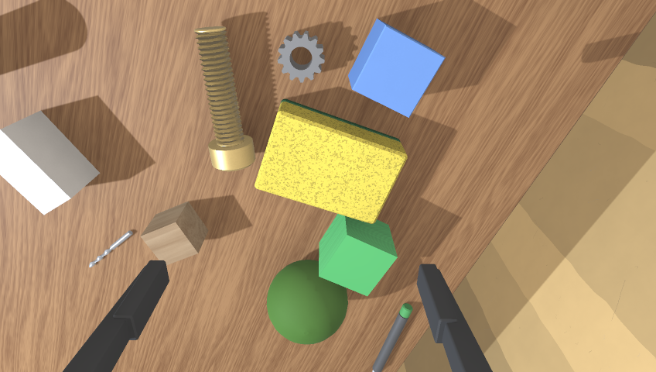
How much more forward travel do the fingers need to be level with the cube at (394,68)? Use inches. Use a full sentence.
The gripper's remaining advance to be level with the cube at (394,68) is 4.8 in.
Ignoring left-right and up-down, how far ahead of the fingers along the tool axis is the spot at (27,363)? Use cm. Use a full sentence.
Looking down the gripper's axis, the fingertips are behind the spot at (27,363) by 16.8 cm.
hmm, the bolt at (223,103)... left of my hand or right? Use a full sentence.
Relative to my fingers, the bolt at (223,103) is on my left.
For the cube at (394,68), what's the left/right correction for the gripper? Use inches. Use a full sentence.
Lining my fingers up with the cube at (394,68) takes a sideways move of 2.1 in to the right.
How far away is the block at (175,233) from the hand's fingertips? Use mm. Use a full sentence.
The distance separating the block at (175,233) from the fingertips is 181 mm.
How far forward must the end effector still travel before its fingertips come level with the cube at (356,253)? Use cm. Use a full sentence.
Looking down the gripper's axis, the fingertips are behind the cube at (356,253) by 12.3 cm.
